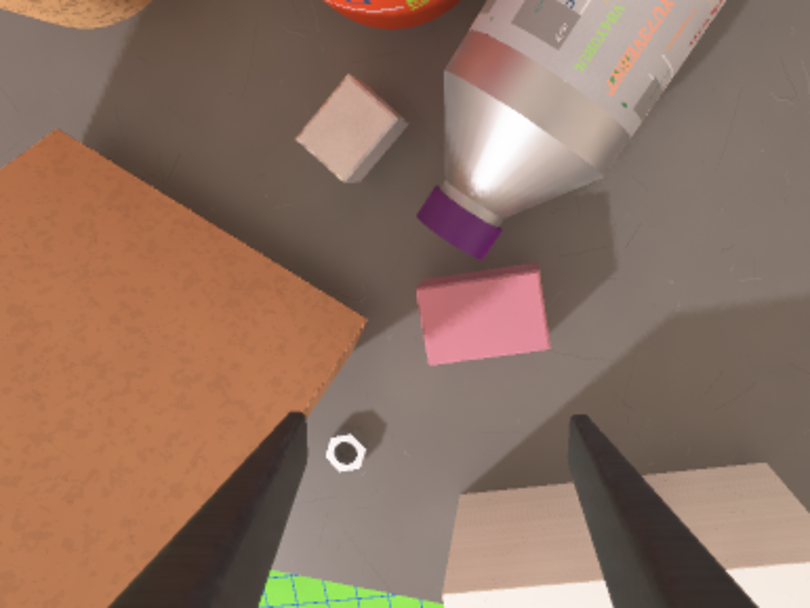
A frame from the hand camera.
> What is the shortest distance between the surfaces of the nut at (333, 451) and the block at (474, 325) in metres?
0.052 m
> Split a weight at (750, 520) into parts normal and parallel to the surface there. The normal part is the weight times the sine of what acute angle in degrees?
0°
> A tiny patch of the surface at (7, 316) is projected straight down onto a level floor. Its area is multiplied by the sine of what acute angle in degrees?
42°
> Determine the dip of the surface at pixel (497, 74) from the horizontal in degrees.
26°
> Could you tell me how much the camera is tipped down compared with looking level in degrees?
76°
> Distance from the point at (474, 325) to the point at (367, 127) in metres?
0.086 m
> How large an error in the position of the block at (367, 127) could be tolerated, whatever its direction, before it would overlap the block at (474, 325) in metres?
0.049 m
